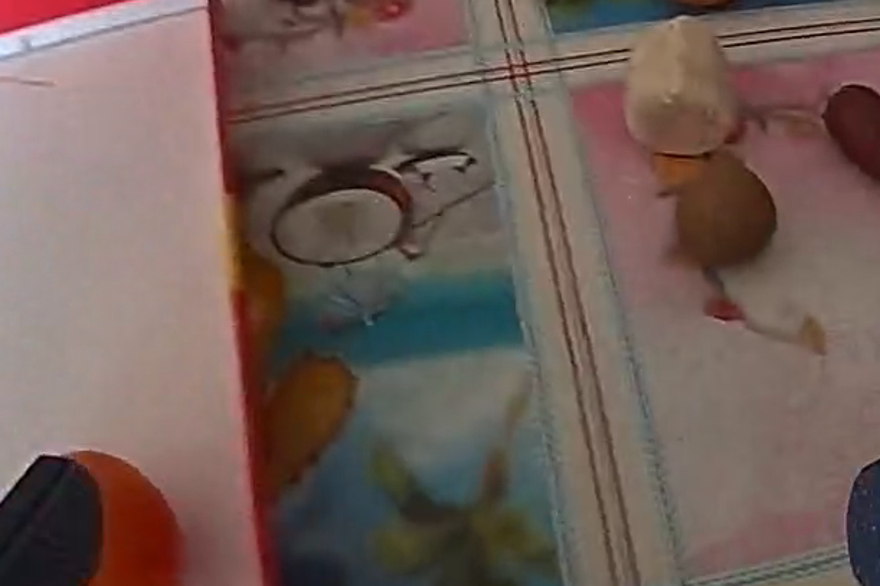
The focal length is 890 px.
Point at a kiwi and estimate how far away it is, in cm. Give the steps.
Location: (725, 210)
Edges: (686, 256), (759, 179)
Apparent span = sqrt((759 - 686)^2 + (256 - 179)^2) = 106 px
Physical span: about 2.2 cm
Depth = focal length * physical span / apparent span = 890 * 2.2 / 106 = 18.5 cm
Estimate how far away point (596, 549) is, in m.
0.148
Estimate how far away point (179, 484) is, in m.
0.157
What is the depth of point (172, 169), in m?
0.208
